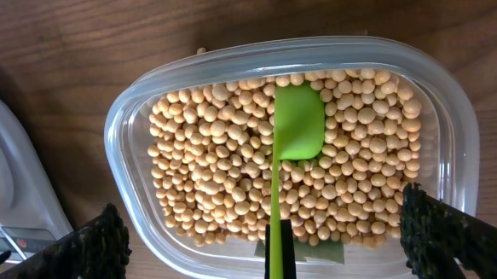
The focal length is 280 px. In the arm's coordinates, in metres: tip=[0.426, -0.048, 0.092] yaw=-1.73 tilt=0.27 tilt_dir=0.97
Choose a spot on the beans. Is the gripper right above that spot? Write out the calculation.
Beans: pixel (213, 159)
Where the gripper would land: (277, 162)
Error right in the image ≈ -0.032 m
Error up in the image ≈ 0.000 m
Image right, in the arm's axes = (cos(yaw), sin(yaw)) = (cos(-1.73), sin(-1.73)) = (-0.159, -0.987)
Image up, in the arm's axes = (-sin(yaw), cos(yaw)) = (0.987, -0.159)
Move = error right × image right + error up × image up = -0.032 × (-0.159, -0.987) + 0.000 × (0.987, -0.159) = (0.005, 0.032) m
Goal = tip + move = (0.426, -0.048) + (0.005, 0.032) = (0.431, -0.016) m
Distance to move = √(0.005² + 0.032²) = 0.032 m
Lined up (within 0.02 m)? 0.032 ≥ 0.02, so no
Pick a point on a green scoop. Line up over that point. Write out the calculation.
Green scoop: pixel (298, 125)
Where the gripper would land: (277, 162)
Error right in the image ≈ 0.010 m
Error up in the image ≈ 0.021 m
Image right, in the arm's axes = (cos(yaw), sin(yaw)) = (cos(-1.73), sin(-1.73)) = (-0.159, -0.987)
Image up, in the arm's axes = (-sin(yaw), cos(yaw)) = (0.987, -0.159)
Move = error right × image right + error up × image up = 0.010 × (-0.159, -0.987) + 0.021 × (0.987, -0.159) = (0.019, -0.013) m
Goal = tip + move = (0.426, -0.048) + (0.019, -0.013) = (0.445, -0.061) m
Distance to move = √(0.019² + (-0.013)²) = 0.023 m
Already lined up (within 0.02 m)? 0.023 ≥ 0.02, so no
